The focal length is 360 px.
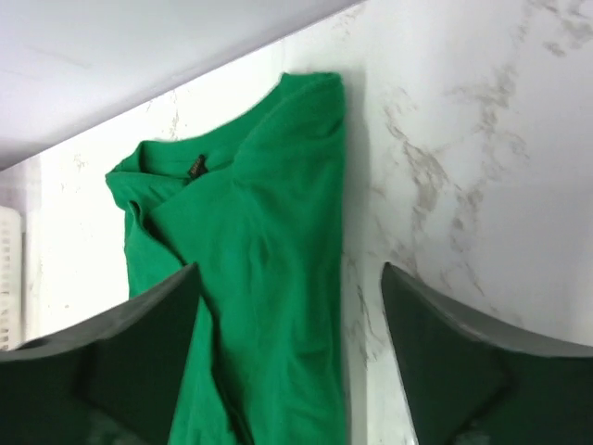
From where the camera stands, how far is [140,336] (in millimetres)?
92

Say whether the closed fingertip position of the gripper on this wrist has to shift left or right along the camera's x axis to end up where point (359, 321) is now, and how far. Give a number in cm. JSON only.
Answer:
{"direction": "right", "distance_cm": 3.1}

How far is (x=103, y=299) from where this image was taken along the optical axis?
315mm

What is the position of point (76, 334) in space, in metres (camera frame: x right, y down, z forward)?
(-0.050, 0.025, 0.081)

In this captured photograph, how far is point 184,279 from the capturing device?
5.06 inches

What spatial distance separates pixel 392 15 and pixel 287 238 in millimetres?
106

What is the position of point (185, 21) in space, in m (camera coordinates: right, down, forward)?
(-0.055, -0.102, 0.182)

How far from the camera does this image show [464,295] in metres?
0.135

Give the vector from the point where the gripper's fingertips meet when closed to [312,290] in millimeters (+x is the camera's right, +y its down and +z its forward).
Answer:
(9, 8, 4)

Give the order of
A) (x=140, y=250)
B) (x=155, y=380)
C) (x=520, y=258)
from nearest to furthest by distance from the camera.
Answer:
(x=155, y=380) < (x=520, y=258) < (x=140, y=250)

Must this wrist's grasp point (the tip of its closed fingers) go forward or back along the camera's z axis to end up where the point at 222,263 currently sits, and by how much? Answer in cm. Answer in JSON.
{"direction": "forward", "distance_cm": 4.9}

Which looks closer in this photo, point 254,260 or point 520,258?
point 520,258

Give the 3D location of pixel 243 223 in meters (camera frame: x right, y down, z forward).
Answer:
(-0.027, 0.000, 0.189)

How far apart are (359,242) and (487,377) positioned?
0.313 feet

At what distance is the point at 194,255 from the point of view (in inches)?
8.43

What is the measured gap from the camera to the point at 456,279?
0.448 feet

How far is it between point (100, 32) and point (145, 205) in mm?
104

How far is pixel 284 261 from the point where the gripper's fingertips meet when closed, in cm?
1.6

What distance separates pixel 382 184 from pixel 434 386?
8.5cm

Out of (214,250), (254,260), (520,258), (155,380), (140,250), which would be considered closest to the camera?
(155,380)

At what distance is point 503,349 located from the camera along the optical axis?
0.066 meters

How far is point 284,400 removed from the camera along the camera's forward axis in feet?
0.512

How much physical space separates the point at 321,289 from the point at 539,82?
0.109 meters

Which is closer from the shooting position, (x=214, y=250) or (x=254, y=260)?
(x=254, y=260)

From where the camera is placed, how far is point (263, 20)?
0.601 feet

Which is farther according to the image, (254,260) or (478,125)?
(254,260)

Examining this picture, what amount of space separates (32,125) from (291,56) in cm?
29.3
